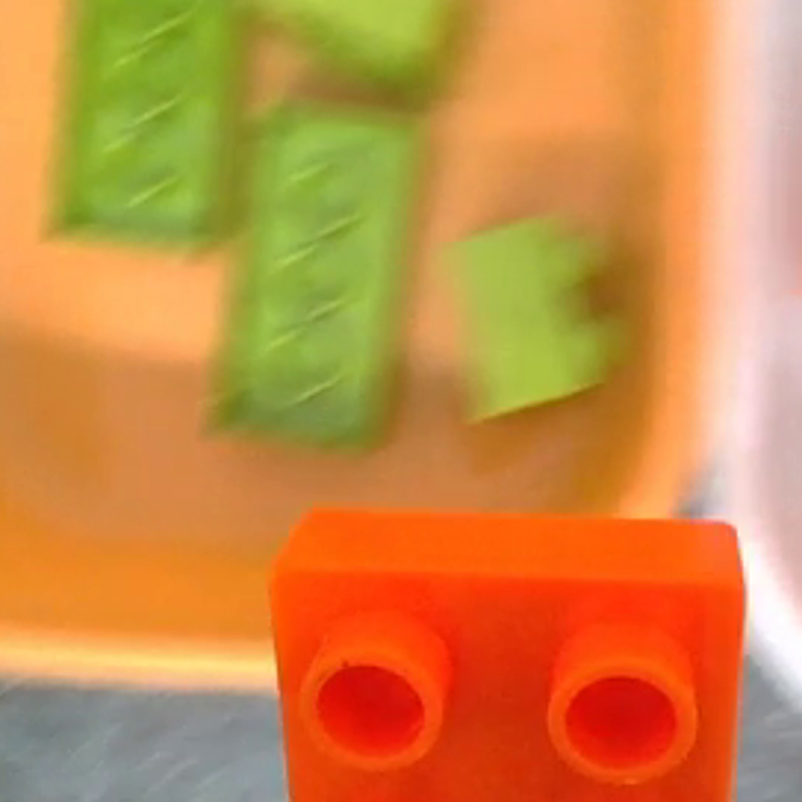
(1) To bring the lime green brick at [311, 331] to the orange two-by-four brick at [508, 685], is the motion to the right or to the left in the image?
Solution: right
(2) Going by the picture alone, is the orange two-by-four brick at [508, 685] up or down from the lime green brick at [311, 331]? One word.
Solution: down
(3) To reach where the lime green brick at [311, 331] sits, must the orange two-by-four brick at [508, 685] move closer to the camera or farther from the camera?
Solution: farther
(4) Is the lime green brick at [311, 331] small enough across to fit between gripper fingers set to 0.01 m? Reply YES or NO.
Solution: NO
